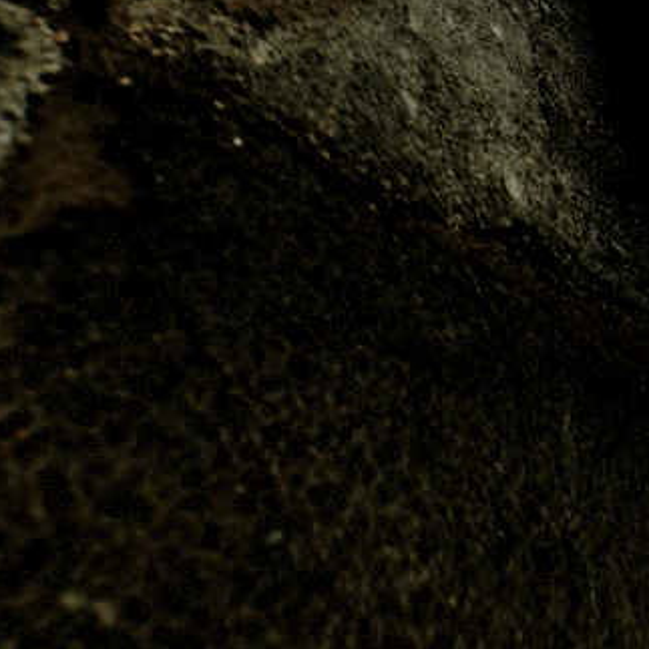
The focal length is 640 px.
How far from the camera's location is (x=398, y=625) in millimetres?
2110

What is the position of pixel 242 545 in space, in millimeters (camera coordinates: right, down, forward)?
(-212, 610, 1927)

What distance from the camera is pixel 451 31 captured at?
13.5ft

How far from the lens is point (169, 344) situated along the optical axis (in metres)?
2.04

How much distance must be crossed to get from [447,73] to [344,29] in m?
0.82

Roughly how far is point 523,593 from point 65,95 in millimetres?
2406

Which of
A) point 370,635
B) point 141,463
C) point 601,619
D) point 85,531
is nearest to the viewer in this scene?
point 85,531

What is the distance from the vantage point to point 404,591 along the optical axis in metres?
2.17

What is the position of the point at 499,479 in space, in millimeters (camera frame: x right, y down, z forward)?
(736, 626, 2640)

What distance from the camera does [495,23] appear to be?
4.63 meters

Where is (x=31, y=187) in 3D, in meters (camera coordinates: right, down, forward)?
(-0.84, -0.41, 1.98)

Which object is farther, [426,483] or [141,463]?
[426,483]

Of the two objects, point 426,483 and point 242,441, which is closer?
point 242,441

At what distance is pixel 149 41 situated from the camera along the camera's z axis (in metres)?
2.48

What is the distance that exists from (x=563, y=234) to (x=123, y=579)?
3.17 m

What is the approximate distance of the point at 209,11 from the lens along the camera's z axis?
2748 mm

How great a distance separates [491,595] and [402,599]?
0.42 m

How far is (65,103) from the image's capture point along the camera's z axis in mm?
2159

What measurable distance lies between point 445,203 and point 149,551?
7.06 feet

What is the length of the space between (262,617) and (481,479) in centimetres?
107

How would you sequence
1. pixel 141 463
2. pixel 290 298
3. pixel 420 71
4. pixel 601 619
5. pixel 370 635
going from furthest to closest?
1. pixel 420 71
2. pixel 601 619
3. pixel 290 298
4. pixel 370 635
5. pixel 141 463

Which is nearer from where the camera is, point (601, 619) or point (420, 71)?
point (601, 619)

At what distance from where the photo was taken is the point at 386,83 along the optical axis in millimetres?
3356
